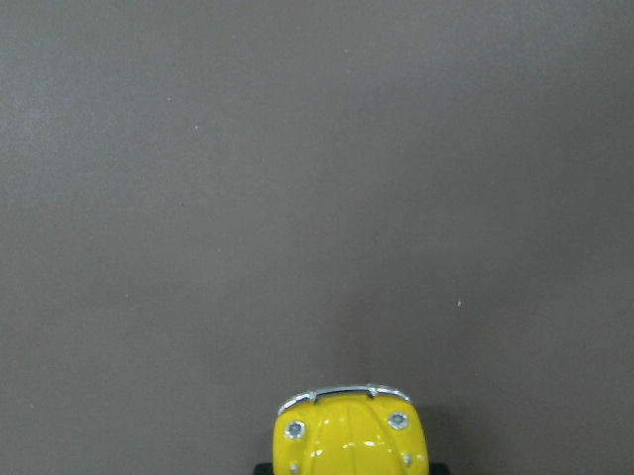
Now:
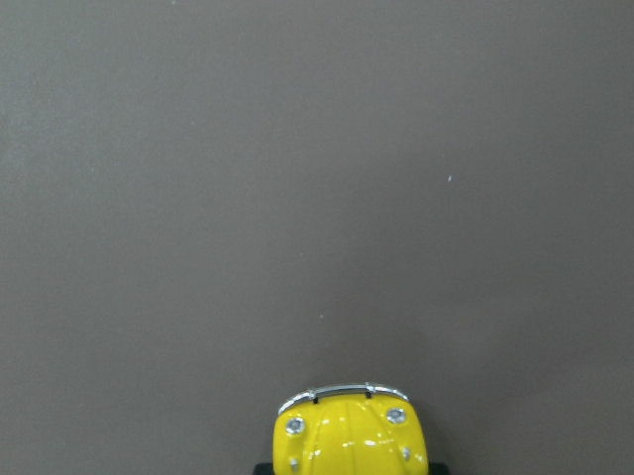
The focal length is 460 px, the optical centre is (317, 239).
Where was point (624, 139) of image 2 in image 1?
[623, 261]
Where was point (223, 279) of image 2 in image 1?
[251, 399]
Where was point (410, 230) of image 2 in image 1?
[422, 351]
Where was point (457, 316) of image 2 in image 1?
[463, 430]
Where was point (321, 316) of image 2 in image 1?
hidden
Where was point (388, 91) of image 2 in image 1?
[402, 217]
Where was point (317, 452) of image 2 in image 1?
moved
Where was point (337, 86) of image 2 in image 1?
[353, 212]
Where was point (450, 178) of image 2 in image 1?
[459, 301]
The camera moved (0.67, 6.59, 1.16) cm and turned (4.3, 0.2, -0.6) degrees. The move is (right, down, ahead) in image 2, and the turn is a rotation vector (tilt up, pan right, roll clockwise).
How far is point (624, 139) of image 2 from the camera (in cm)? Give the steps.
In image 1: (623, 261)
Lens distortion: small
With the camera's turn undone = (623, 261) rotated by (-4.3, -0.2, 0.6) degrees = (622, 299)
Shift in y = 299 - 139 = 160 px
Pixels from centre = 299 - 239 = 60 px
Depth = (focal length · move down - pixels from centre · move ahead) / shift = (460 · 6.59 - 60 · 1.16) / 160 = (3031.4 - 69.6) / 160 = 2961.8 / 160 = 18.5 cm
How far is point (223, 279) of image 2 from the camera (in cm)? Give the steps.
In image 1: (251, 399)
Lens distortion: small
With the camera's turn undone = (251, 399) rotated by (-4.3, -0.2, 0.6) degrees = (245, 438)
Shift in y = 438 - 279 = 159 px
Pixels from centre = 438 - 239 = 199 px
Depth = (focal length · move down - pixels from centre · move ahead) / shift = (460 · 6.59 - 199 · 1.16) / 159 = (3031.4 - 230.84) / 159 = 2800.56 / 159 = 17.6 cm
